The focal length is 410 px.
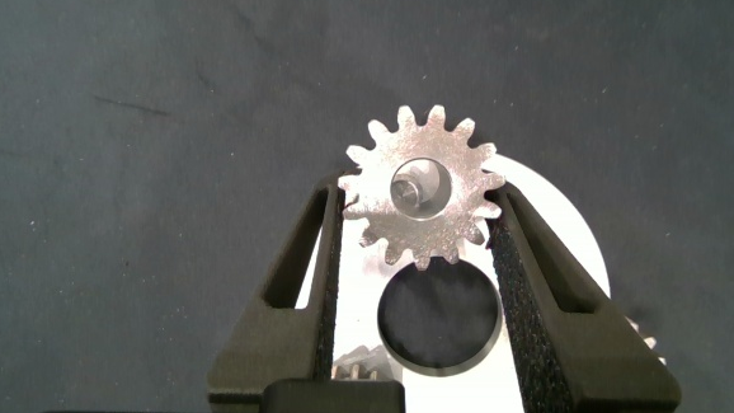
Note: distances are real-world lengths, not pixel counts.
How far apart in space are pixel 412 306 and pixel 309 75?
0.342 ft

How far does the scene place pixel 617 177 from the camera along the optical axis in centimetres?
16.7

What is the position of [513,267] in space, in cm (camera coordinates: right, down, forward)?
(3.4, 1.4, 9.4)

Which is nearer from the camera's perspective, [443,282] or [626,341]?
[626,341]

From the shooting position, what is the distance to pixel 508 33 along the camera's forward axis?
163mm

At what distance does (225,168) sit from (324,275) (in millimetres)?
104

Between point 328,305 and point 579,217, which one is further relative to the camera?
point 579,217

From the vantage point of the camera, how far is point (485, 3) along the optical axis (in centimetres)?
16.3

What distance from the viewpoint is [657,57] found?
0.163 m

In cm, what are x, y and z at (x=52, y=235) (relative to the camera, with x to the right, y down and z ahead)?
(-13.2, 1.2, 17.7)

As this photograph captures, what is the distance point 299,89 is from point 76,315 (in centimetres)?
13.6

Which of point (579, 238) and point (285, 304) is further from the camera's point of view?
point (579, 238)

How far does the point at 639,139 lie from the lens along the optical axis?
6.53 inches

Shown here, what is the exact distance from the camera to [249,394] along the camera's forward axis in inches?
2.57

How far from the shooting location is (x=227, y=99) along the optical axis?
169 millimetres

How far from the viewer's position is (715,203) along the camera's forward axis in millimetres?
167

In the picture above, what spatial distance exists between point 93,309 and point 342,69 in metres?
0.147

